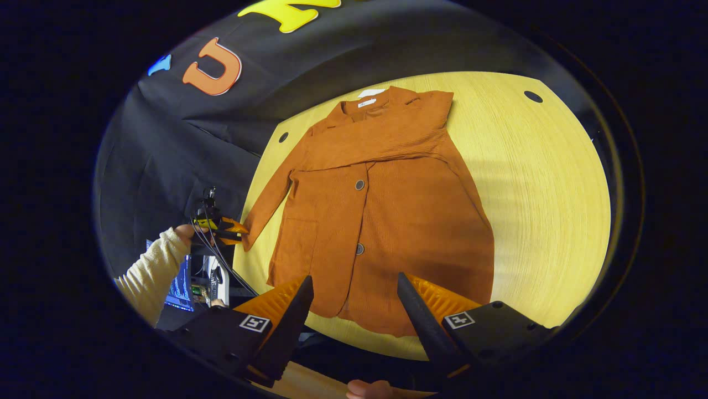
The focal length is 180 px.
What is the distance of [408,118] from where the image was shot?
327 millimetres

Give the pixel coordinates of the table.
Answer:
(547, 183)

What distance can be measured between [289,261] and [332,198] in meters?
0.203

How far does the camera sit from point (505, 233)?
0.187 metres

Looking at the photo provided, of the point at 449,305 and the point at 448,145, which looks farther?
the point at 448,145

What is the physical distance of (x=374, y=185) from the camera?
33.2 cm

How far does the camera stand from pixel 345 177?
1.214ft

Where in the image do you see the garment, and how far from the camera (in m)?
(381, 216), 0.303 m

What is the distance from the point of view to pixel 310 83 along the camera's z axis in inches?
17.58

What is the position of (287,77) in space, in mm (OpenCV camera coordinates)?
(-213, -454, 394)

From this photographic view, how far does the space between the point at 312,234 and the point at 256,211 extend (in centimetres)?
30.2

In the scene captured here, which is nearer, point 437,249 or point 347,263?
point 437,249

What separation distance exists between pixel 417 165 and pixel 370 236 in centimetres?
16.5

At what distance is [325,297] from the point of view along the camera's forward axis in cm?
30.0

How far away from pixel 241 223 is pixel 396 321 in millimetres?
677

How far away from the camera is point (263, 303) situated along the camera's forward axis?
0.089 m

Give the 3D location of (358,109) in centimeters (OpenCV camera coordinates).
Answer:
(0.9, -30.4, 43.9)

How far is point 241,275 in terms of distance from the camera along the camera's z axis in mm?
507

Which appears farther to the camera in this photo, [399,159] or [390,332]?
[399,159]
